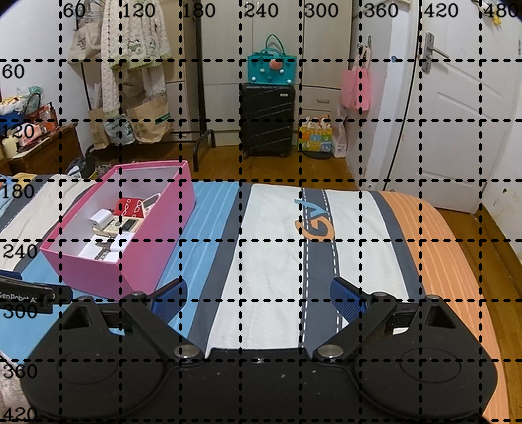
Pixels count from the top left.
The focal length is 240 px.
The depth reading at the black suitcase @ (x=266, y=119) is 151 cm.
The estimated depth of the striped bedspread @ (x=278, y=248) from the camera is 41 cm.
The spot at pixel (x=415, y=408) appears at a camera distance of 3 cm.
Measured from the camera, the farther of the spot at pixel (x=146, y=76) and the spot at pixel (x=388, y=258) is the spot at pixel (x=146, y=76).
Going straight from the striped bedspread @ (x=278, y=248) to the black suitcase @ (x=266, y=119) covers 135 cm.
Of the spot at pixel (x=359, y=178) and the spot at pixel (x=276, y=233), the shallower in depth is the spot at pixel (x=276, y=233).
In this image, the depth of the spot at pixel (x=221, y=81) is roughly 149 cm.
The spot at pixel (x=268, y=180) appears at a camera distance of 148 cm.
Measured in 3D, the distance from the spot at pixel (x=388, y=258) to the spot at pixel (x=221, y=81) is 164 cm.
